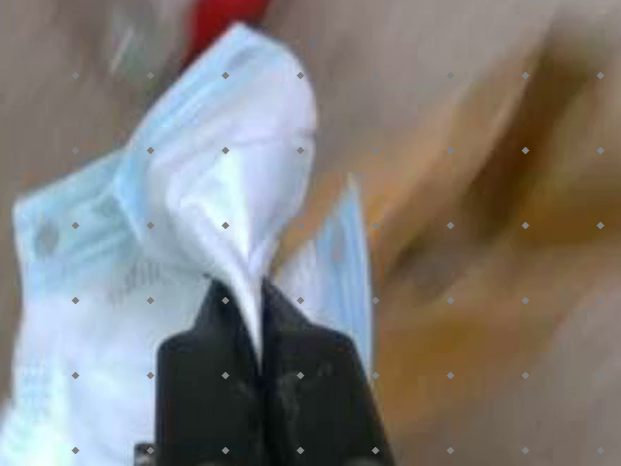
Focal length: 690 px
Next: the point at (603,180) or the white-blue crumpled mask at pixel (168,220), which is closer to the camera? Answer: the white-blue crumpled mask at pixel (168,220)
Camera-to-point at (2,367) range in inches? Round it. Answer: 9 inches
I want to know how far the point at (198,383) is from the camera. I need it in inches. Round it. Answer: 5 inches
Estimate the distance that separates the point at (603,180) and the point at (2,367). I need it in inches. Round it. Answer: 8 inches
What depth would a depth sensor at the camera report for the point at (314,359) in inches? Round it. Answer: 5 inches
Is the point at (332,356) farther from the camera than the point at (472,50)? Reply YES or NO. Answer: NO
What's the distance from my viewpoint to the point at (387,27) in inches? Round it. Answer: 15 inches
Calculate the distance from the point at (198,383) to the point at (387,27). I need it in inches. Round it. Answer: 11 inches
